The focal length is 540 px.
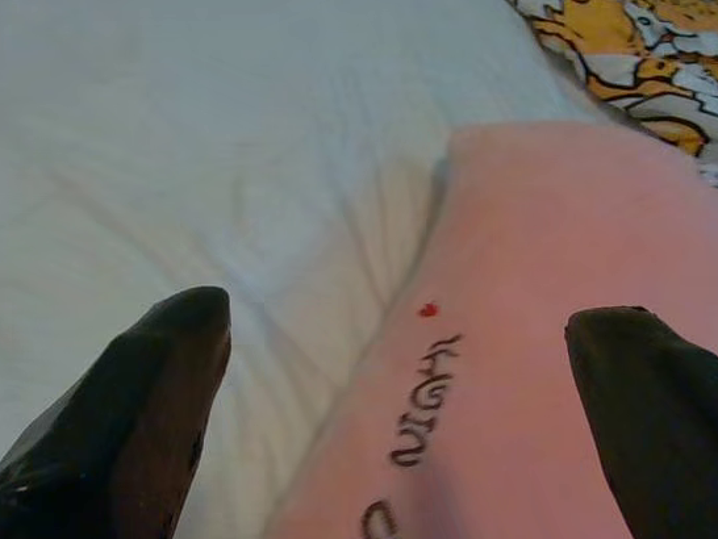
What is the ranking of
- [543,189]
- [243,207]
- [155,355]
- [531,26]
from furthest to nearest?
[531,26] > [243,207] > [543,189] > [155,355]

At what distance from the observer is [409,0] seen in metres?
0.624

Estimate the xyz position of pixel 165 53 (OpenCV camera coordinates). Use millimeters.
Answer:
(-153, -171, 423)

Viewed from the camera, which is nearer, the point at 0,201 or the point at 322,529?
the point at 322,529

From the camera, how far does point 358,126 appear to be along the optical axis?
0.446m

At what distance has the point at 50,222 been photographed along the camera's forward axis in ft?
0.972

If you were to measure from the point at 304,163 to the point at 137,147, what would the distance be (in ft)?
0.378

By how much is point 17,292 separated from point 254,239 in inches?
5.19

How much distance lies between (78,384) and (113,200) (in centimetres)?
27.8

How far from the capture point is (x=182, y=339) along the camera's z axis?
0.264ft

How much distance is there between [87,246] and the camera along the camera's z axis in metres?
0.294

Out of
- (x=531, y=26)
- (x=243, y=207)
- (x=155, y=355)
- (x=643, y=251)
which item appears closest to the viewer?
(x=155, y=355)

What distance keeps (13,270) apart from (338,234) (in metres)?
0.191

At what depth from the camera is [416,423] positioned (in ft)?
0.662

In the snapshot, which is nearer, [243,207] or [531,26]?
[243,207]

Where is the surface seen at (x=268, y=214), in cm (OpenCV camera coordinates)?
(-5.9, -3.6, 35.5)

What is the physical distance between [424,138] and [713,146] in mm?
315

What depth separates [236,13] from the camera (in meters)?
0.491

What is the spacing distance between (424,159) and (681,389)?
39.1cm

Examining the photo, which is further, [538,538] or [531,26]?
[531,26]

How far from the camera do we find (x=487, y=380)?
204 mm

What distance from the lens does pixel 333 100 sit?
0.456 m

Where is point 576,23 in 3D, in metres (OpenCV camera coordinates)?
(0.270, -0.305, 0.667)
